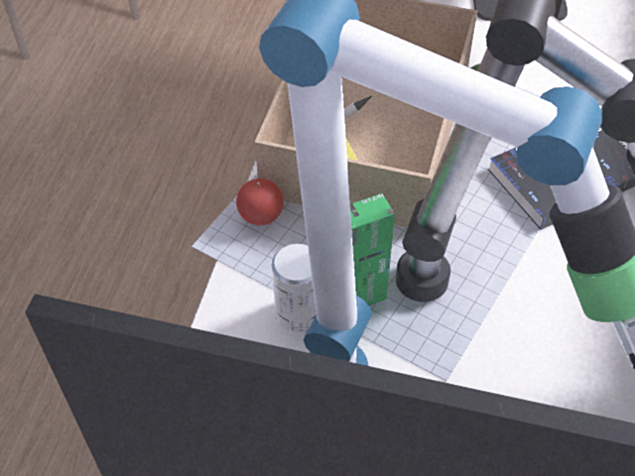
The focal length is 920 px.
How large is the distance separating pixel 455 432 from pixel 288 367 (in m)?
0.152

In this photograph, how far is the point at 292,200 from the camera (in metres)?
1.414

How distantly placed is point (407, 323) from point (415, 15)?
0.560 m

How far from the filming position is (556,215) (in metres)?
0.880

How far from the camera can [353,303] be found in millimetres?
1079

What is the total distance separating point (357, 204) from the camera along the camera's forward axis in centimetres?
116.5

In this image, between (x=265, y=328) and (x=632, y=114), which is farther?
(x=265, y=328)

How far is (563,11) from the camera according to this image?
5.513 feet

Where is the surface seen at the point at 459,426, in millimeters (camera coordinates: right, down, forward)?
(118, 156, 762)

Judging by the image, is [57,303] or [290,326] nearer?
[57,303]

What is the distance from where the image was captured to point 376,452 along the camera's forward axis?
840 millimetres

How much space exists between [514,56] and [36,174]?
1974 mm

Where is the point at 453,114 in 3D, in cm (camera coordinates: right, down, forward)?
(12.1, -10.9, 81.6)

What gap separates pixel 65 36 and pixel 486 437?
255.6 cm

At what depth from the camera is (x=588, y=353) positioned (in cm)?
125.6

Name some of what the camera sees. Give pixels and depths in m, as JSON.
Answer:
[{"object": "can", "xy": [293, 288], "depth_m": 1.188}]

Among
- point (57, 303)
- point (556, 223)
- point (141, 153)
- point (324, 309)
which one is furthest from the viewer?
point (141, 153)

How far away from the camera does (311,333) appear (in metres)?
1.104
